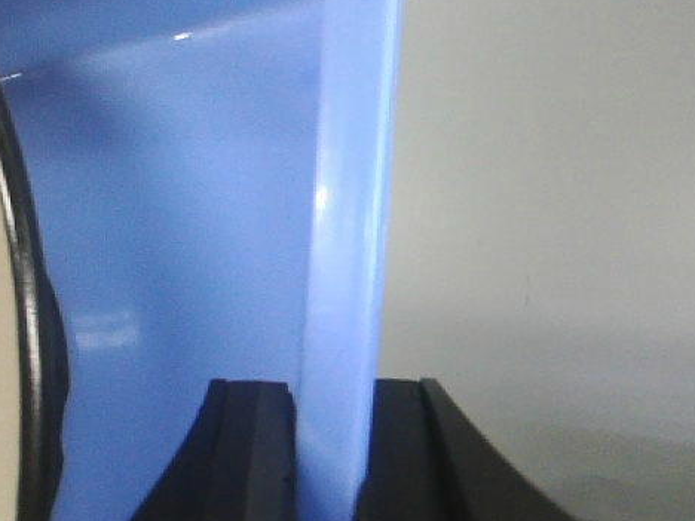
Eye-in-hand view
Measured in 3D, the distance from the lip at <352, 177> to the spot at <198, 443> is 4.5 cm.
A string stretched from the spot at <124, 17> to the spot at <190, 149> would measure 4.6 cm.
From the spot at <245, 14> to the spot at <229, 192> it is 5.4 cm.
